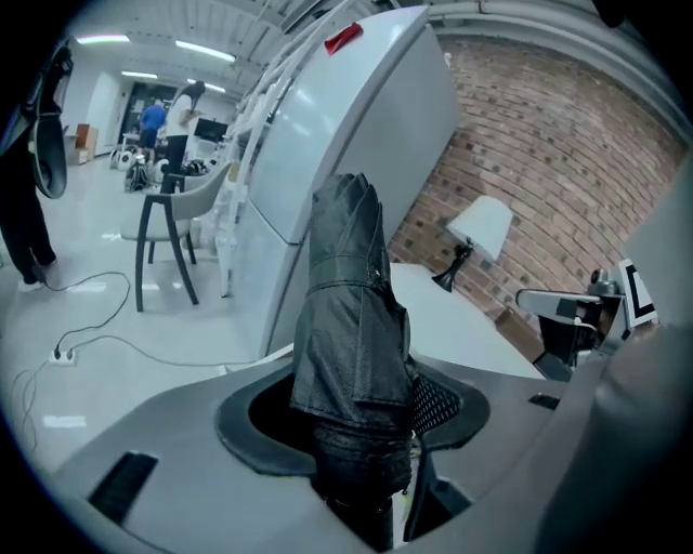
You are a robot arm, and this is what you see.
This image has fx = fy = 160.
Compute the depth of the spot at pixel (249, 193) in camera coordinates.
0.59 meters.
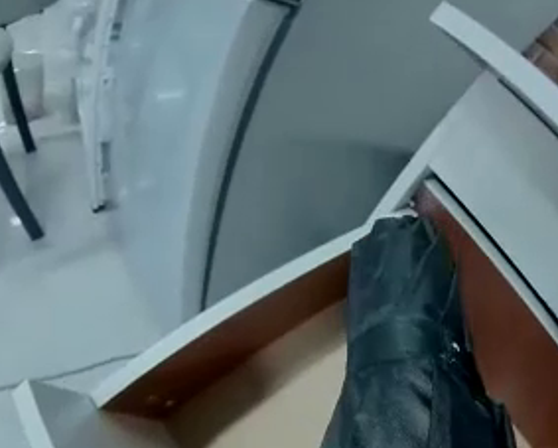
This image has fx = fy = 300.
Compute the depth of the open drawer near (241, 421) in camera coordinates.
0.24 meters.
